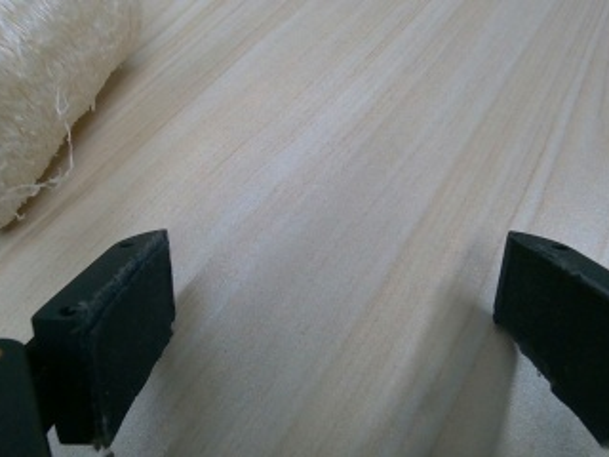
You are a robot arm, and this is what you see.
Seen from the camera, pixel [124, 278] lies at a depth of 7 cm.
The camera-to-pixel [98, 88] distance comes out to 12 cm.
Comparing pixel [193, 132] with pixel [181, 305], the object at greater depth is pixel [193, 132].
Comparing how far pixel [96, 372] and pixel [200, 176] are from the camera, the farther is pixel [200, 176].
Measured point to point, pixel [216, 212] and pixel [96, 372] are 6 cm apart.
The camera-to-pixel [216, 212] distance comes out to 12 cm.
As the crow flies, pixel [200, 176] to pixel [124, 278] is 6 cm.
